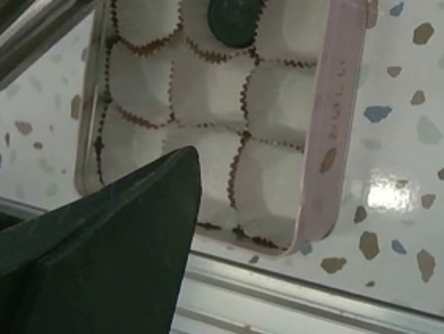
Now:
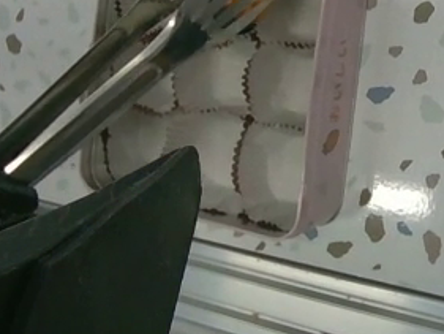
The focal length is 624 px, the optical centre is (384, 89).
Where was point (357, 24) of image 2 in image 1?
[357, 43]
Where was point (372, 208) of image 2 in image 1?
[367, 225]
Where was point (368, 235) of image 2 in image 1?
[363, 252]
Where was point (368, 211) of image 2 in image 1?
[363, 228]
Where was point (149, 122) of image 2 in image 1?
[144, 134]
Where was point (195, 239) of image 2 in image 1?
[191, 249]
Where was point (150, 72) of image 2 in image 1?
moved
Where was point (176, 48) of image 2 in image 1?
moved
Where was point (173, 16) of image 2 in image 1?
moved
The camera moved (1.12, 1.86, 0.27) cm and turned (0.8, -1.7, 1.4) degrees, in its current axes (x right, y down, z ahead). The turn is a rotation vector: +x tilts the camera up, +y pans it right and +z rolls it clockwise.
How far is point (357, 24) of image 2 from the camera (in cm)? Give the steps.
Match in image 1: (357, 43)
Lens distortion: small
Without the rotation = (357, 43) rotated by (-0.8, 1.7, -1.4) degrees = (375, 52)
Parallax in y = 52 − 24 = 28 px
Pixels from centre = 52 − 89 = -37 px
Depth = (focal length × move down − pixels from centre × move ahead) ÷ parallax = (624 × 1.86 − (-37) × 0.27) ÷ 28 = (1160.64 − (-9.99)) ÷ 28 = 1170.63 ÷ 28 = 41.8 cm
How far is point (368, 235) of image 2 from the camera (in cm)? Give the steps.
Match in image 1: (363, 252)
Lens distortion: small
Without the rotation = (363, 252) rotated by (-0.8, 1.7, -1.4) degrees = (386, 262)
Parallax in y = 262 − 235 = 27 px
Pixels from centre = 262 − 89 = 173 px
Depth = (focal length × move down − pixels from centre × move ahead) ÷ parallax = (624 × 1.86 − 173 × 0.27) ÷ 27 = (1160.64 − 46.71) ÷ 27 = 1113.93 ÷ 27 = 41.3 cm
